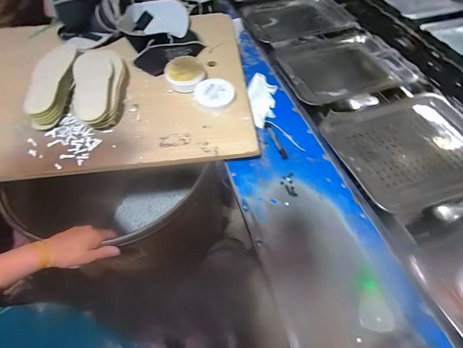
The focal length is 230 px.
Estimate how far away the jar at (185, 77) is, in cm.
62.4
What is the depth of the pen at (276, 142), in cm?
59.7
